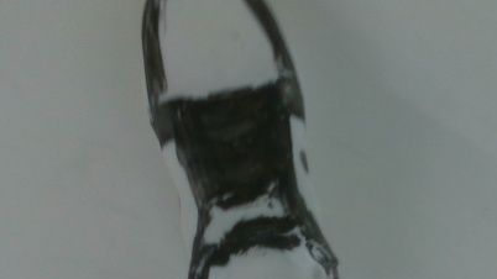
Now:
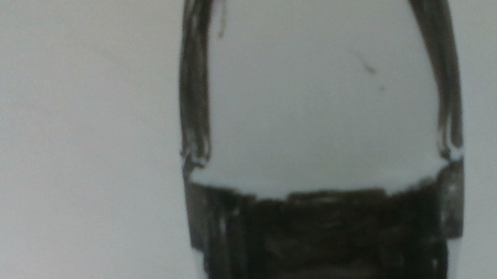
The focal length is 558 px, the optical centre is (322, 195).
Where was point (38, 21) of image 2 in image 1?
[83, 199]
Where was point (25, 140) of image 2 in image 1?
out of view
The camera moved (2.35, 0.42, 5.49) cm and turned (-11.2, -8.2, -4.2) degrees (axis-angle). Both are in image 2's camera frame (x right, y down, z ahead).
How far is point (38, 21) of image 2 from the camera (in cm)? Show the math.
In image 1: (83, 199)
Lens distortion: small
With the camera's turn undone = (83, 199) rotated by (11.2, 8.2, 4.2) degrees = (173, 77)
Shift in x = 173 - 38 = 135 px
Pixels from centre = 173 - 322 = -149 px
Depth = (focal length · move right - pixels from centre · move ahead) / shift = (558 · 2.35 - (-149) · 5.49) / 135 = (1311.3 - (-818.01)) / 135 = 2129.31 / 135 = 15.8 cm
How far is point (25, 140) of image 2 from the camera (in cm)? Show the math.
In image 1: out of view, so can't triangulate
Estimated depth ≈ 17.1 cm
